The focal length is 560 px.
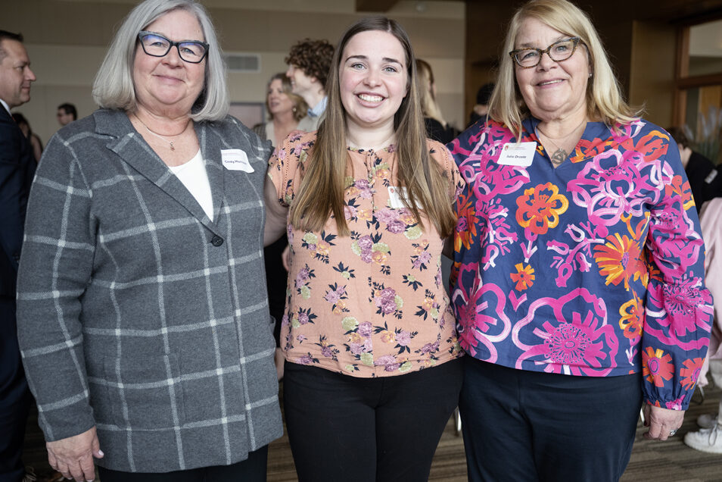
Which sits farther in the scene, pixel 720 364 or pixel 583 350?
pixel 720 364

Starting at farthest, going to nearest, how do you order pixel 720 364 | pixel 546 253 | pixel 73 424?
1. pixel 720 364
2. pixel 546 253
3. pixel 73 424

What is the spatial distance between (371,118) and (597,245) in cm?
71

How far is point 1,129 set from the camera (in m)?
2.23

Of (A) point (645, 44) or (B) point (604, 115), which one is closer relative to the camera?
(B) point (604, 115)

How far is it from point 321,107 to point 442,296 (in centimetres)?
177

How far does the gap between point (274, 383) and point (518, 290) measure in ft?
2.39

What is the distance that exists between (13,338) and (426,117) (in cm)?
217

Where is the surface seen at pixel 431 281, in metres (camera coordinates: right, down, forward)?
(0.20, 0.11, 1.58)

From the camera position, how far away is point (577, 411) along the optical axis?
1.56 metres

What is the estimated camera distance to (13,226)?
222 centimetres

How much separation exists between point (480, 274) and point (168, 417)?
93 centimetres

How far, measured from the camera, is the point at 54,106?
9.34 meters

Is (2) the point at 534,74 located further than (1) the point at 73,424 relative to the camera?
Yes

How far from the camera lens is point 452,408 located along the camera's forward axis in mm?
1665

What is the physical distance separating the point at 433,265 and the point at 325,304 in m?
0.33

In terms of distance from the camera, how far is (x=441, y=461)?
298 cm

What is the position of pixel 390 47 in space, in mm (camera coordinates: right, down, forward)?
(85, -550, 1598)

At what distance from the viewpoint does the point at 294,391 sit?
1563mm

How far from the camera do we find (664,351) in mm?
1540

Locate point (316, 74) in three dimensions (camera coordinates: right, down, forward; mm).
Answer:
(-253, -949, 3209)

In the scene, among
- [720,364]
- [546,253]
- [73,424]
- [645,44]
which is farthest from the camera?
[645,44]

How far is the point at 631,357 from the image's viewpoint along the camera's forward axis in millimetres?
1558
